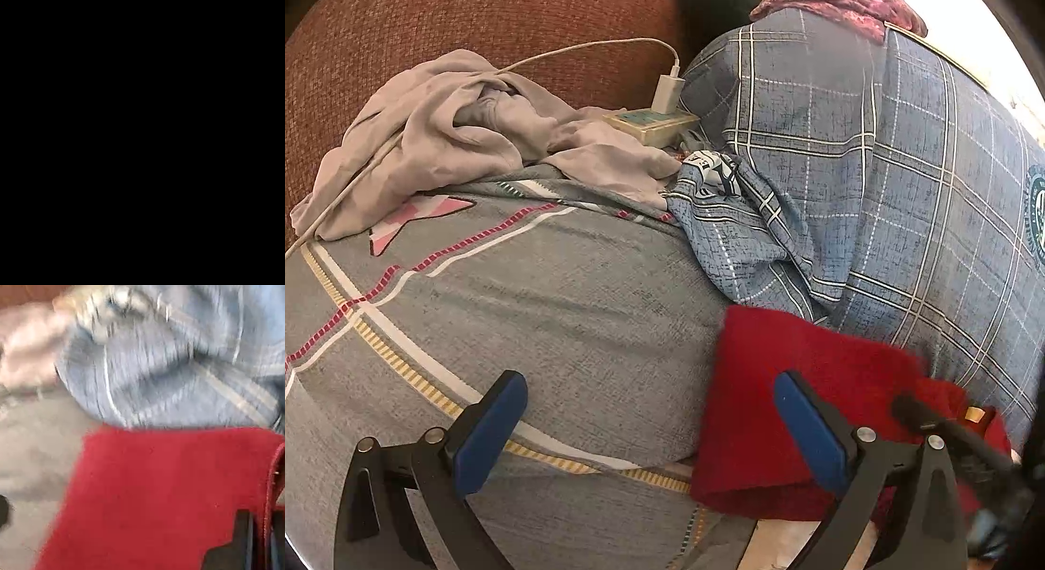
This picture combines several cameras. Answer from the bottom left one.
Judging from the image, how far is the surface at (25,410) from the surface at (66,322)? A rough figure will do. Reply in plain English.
My estimate is 0.09 metres.
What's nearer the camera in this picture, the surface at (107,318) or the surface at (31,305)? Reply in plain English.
The surface at (107,318), by the look of it.
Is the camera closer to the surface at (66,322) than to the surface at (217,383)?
nope
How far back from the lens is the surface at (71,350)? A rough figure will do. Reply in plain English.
Depth: 0.27 metres.
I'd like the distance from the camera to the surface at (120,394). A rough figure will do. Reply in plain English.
It's roughly 0.25 metres from the lens.
